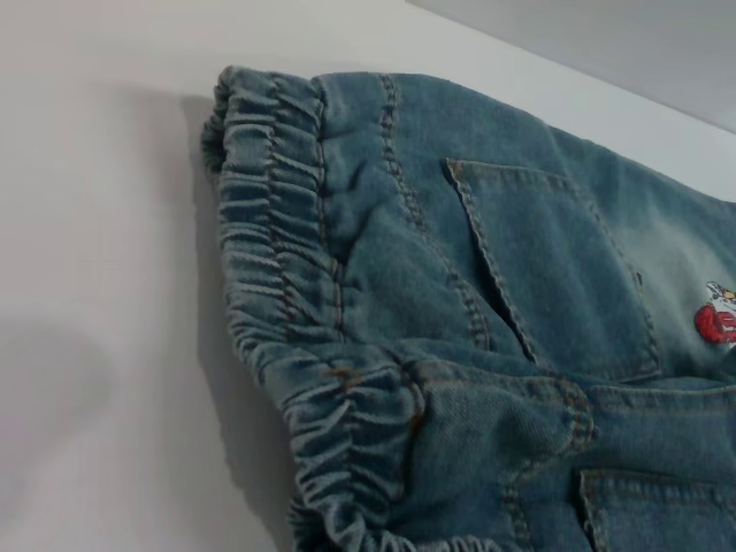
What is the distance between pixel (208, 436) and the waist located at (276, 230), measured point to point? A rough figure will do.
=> 0.07 meters
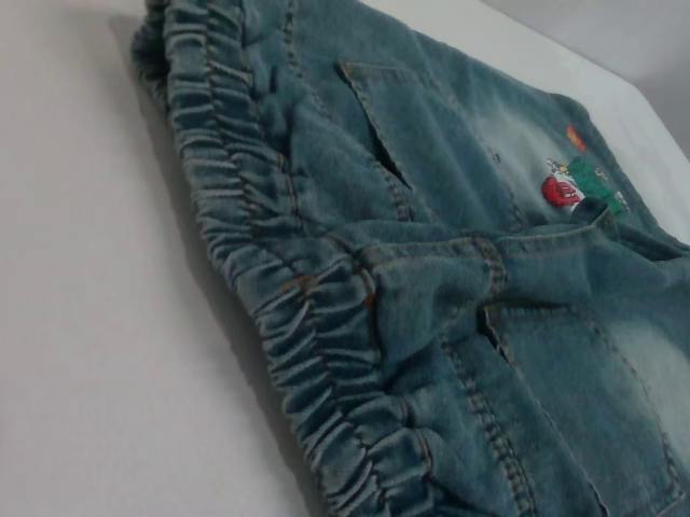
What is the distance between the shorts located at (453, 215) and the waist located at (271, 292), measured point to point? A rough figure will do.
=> 0.16 meters
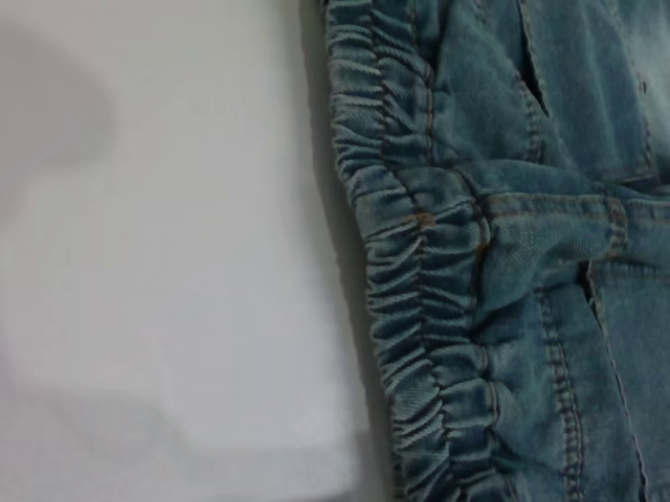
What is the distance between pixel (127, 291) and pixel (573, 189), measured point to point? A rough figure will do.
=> 0.17 meters
